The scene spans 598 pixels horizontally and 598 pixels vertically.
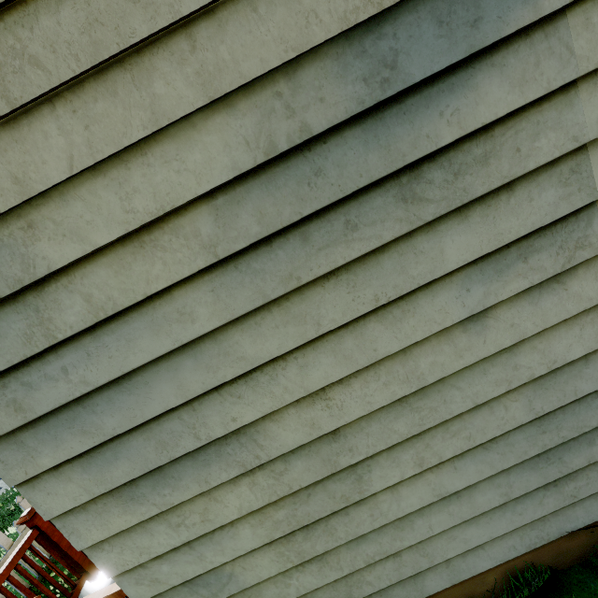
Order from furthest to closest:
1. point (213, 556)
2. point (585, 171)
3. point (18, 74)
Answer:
point (213, 556) > point (585, 171) > point (18, 74)

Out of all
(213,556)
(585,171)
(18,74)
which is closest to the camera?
(18,74)

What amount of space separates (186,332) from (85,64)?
3.29 feet

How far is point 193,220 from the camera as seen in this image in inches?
46.5

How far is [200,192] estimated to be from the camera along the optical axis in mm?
1146

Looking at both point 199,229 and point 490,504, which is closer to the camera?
point 199,229

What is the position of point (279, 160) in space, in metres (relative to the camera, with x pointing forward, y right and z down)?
(1.16, -0.07, -0.54)

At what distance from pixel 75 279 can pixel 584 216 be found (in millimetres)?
2200

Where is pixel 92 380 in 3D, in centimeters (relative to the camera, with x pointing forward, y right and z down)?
(132, -91, 36)

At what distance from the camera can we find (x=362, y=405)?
1.49m

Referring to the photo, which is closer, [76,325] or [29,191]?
[29,191]

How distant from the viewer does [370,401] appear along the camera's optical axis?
1488 mm

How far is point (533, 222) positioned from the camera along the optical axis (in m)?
1.31

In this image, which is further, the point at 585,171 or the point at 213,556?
the point at 213,556

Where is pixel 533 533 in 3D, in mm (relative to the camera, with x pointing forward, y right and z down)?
(1889, 1484, 1484)

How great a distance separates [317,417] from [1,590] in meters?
3.40

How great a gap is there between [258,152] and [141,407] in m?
1.22

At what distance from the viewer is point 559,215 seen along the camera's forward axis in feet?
4.30

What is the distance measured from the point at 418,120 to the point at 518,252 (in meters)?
0.74

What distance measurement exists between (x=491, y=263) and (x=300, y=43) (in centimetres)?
118

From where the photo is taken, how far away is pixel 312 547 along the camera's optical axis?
68.0 inches

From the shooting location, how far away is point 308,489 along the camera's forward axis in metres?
1.62

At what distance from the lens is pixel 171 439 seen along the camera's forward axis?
4.73 feet
